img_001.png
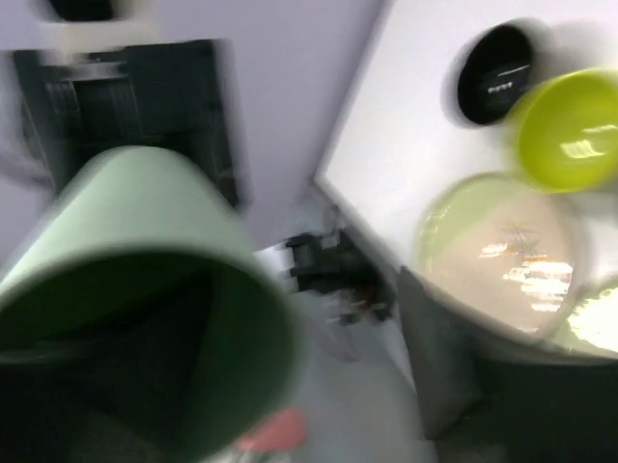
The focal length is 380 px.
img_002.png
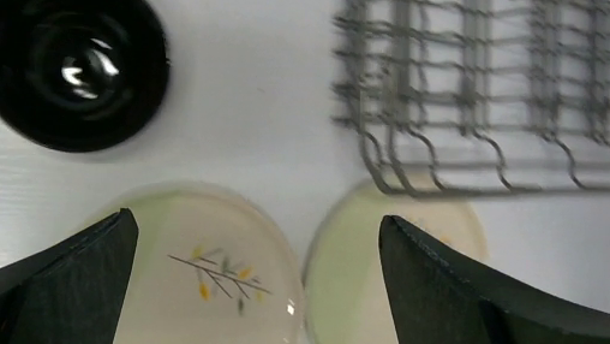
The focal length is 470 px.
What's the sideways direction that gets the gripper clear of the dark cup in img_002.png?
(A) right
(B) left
(A) right
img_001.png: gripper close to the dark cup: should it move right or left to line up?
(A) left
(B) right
(B) right
